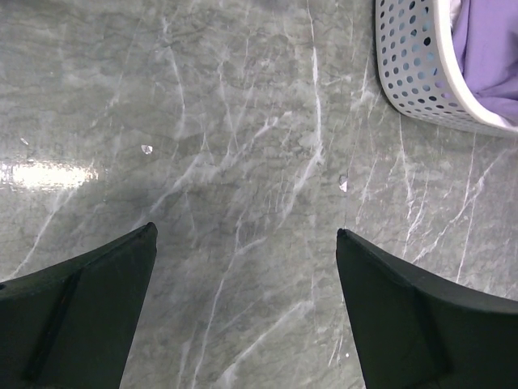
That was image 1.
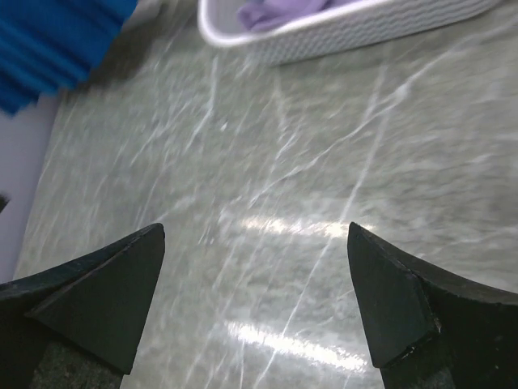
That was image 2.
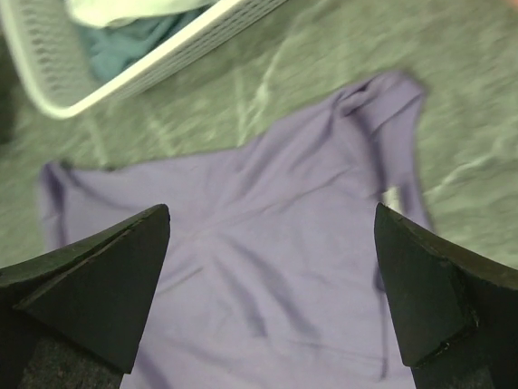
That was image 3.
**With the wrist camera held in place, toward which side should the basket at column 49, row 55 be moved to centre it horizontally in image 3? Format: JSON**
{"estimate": "right"}

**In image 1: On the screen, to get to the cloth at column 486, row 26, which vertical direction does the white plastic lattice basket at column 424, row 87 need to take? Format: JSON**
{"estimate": "up"}

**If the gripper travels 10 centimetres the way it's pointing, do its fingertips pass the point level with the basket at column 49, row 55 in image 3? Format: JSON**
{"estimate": false}

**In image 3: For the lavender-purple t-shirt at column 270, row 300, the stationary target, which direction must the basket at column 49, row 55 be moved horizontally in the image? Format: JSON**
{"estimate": "right"}

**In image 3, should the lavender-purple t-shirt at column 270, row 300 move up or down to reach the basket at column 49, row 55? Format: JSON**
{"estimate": "up"}

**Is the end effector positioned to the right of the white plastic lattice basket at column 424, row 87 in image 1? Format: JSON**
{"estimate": false}

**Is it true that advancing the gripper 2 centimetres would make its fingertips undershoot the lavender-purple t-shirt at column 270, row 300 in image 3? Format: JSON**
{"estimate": true}

